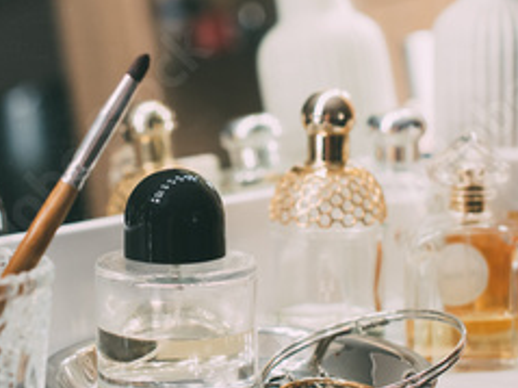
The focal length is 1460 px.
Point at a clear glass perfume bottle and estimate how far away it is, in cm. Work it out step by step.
Position in the image: (324, 228)
Edge pixels: (313, 328), (339, 89)
Size in pixels = √((339 − 313)² + (328 − 89)²) = 240 px
True size ≈ 12.4 cm
Distance from the camera = focal length × true size ÷ size in pixels = 1460 × 12.4 ÷ 240 = 75.4 cm
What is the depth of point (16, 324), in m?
0.580
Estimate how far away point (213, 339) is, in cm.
63.6
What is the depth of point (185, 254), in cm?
62.5
